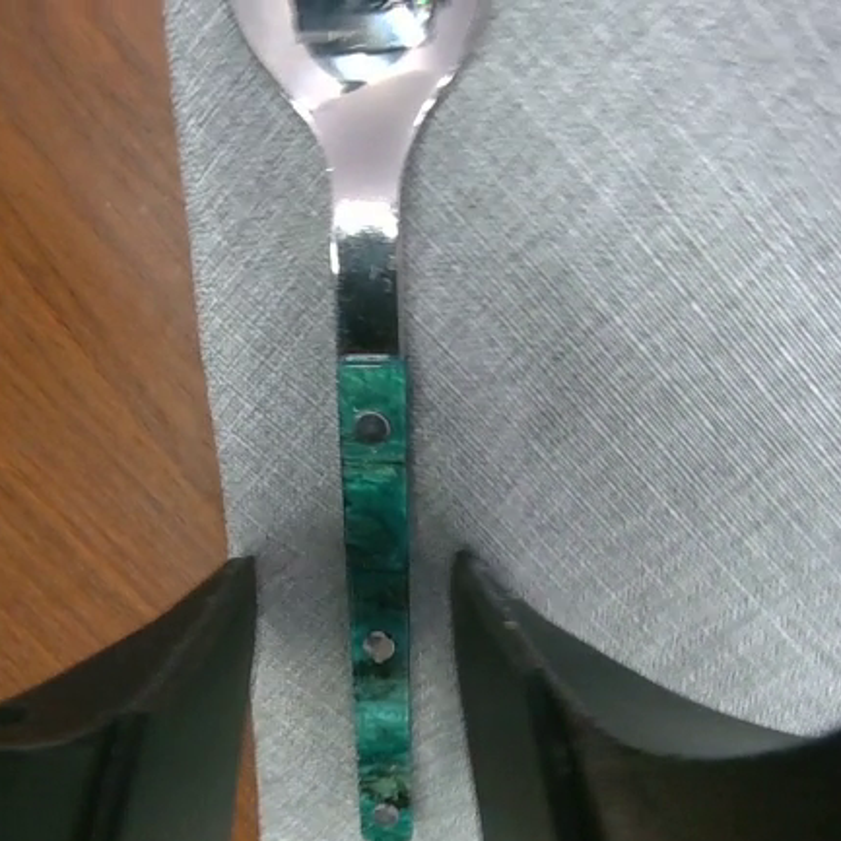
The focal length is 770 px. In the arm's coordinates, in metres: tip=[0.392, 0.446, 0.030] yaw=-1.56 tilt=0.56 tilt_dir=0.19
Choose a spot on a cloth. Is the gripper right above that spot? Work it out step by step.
Cloth: at (686, 208)
Where the gripper would land: (352, 570)
Offset right in the picture ≈ 0.055 m
Offset up in the picture ≈ 0.066 m
Picture right, in the arm's axes = (cos(yaw), sin(yaw)) = (cos(-1.56), sin(-1.56)) = (0.011, -1.000)
Picture up, in the arm's axes = (-sin(yaw), cos(yaw)) = (1.000, 0.011)
Move = offset right · picture right + offset up · picture up = 0.055 · (0.011, -1.000) + 0.066 · (1.000, 0.011) = (0.067, -0.054) m
Goal = tip + move = (0.392, 0.446) + (0.067, -0.054) = (0.459, 0.392) m
Length of the move = √(0.067² + (-0.054)²) = 0.086 m
Lined up (within 0.02 m)? 0.086 ≥ 0.02, so no
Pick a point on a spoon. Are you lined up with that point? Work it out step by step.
Spoon: at (364, 68)
Where the gripper would land: (352, 570)
Offset right in the picture ≈ 0.002 m
Offset up in the picture ≈ 0.088 m
Picture right, in the arm's axes = (cos(yaw), sin(yaw)) = (cos(-1.56), sin(-1.56)) = (0.011, -1.000)
Picture up, in the arm's axes = (-sin(yaw), cos(yaw)) = (1.000, 0.011)
Move = offset right · picture right + offset up · picture up = 0.002 · (0.011, -1.000) + 0.088 · (1.000, 0.011) = (0.088, -0.001) m
Goal = tip + move = (0.392, 0.446) + (0.088, -0.001) = (0.480, 0.445) m
Length of the move = √(0.088² + (-0.001)²) = 0.088 m
Lined up (within 0.02 m)? 0.088 ≥ 0.02, so no
